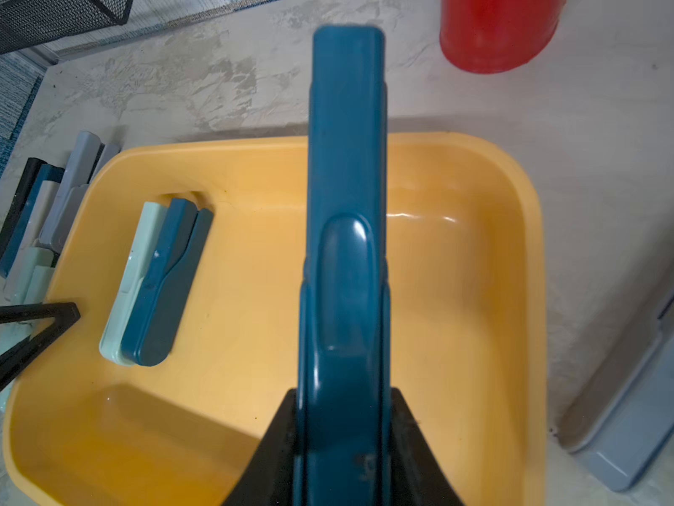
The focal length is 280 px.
| nearer to lens (the surface at 466,35 / the surface at 112,106) | The surface at 466,35 |
| range to the surface at 219,332 | 26.0cm |
| camera-nearest of the surface at 520,226 and the surface at 139,195 | The surface at 520,226 |
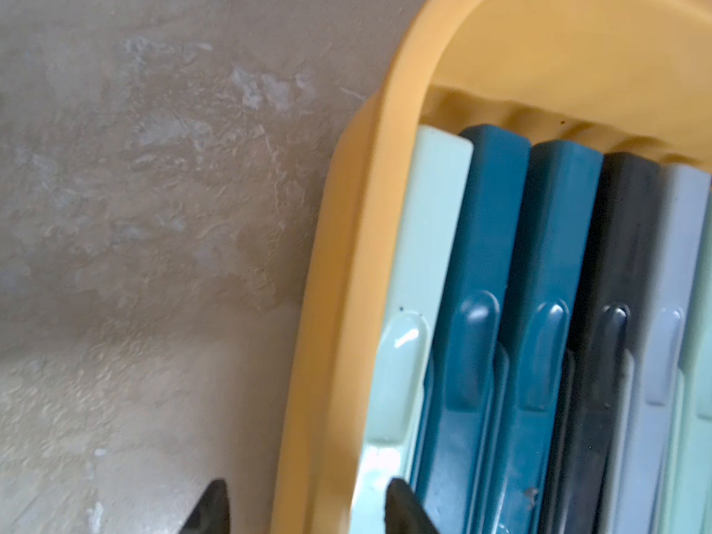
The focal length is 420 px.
| nearer to lens (the surface at 618,401 / the surface at 331,429) | The surface at 331,429 |
| range to the surface at 338,74 | 14.7cm |
| camera-nearest of the surface at 688,439 and the surface at 94,294 | The surface at 94,294 |
